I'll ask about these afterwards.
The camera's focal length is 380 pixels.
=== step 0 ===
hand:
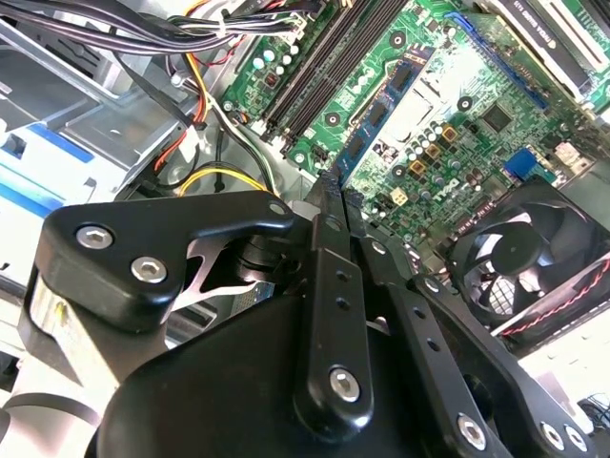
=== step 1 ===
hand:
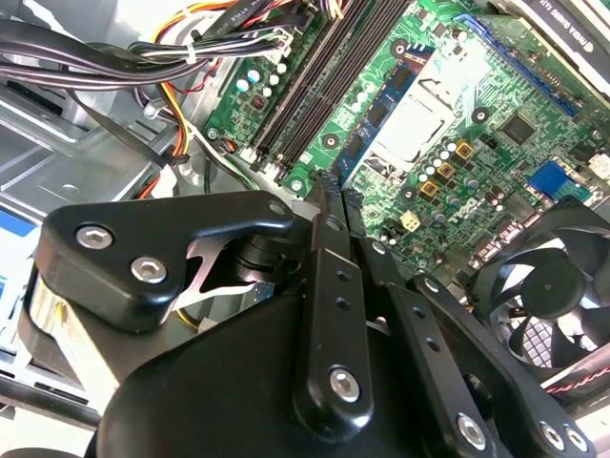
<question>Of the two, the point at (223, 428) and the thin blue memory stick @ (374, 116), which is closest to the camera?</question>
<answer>The point at (223, 428).</answer>
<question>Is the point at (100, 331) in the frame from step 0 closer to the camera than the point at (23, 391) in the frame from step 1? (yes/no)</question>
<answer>Yes.</answer>
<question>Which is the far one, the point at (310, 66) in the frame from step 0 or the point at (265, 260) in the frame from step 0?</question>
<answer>The point at (310, 66) in the frame from step 0.</answer>
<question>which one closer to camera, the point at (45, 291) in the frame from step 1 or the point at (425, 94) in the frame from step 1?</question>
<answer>The point at (45, 291) in the frame from step 1.</answer>
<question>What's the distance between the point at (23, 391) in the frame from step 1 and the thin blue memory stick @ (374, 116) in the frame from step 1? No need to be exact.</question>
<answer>256 millimeters.</answer>
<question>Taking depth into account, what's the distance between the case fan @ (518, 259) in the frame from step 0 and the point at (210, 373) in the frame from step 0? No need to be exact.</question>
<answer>245 millimeters.</answer>
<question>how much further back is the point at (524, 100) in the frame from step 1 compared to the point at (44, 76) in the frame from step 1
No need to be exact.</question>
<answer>90 millimeters.</answer>
